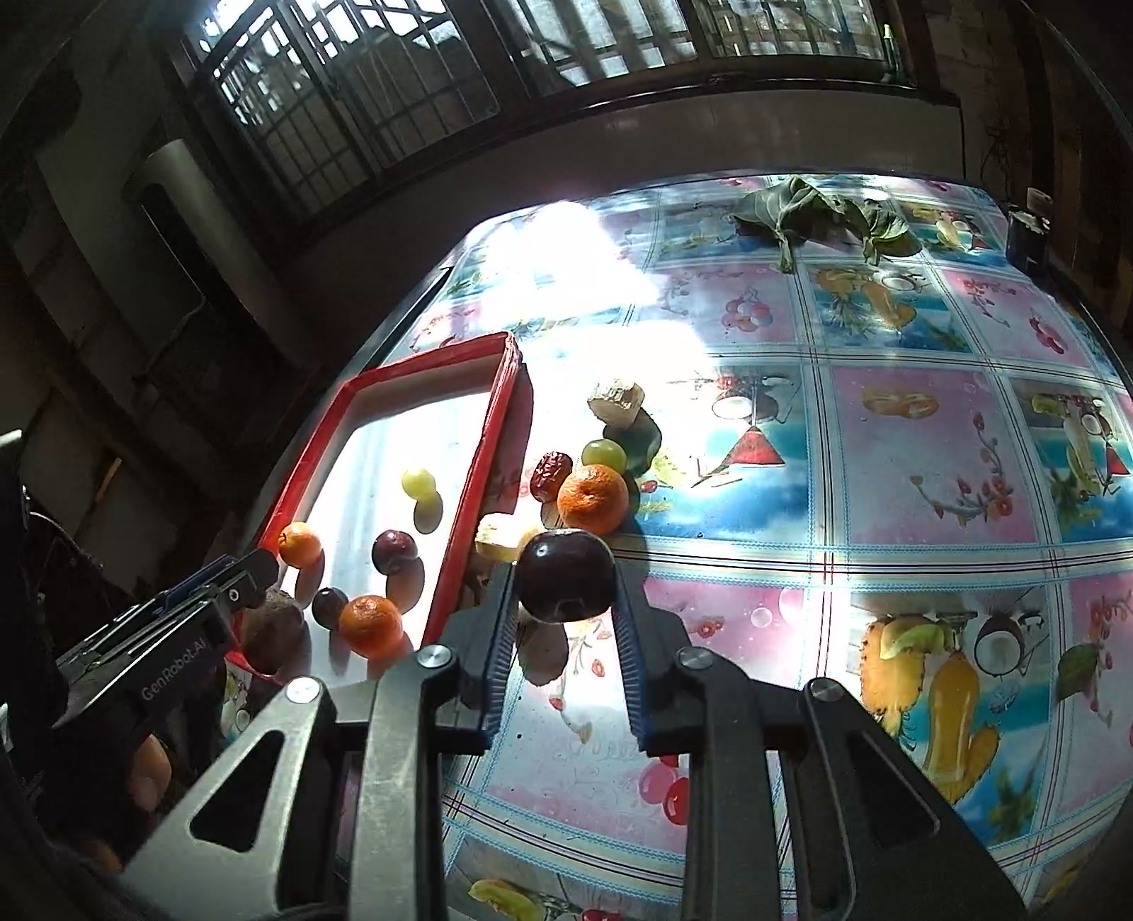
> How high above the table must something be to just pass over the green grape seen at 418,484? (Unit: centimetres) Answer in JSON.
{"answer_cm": 2.1}
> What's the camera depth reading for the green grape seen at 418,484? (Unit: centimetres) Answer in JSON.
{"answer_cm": 27.7}
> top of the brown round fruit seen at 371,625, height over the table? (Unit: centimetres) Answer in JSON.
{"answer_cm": 3.4}
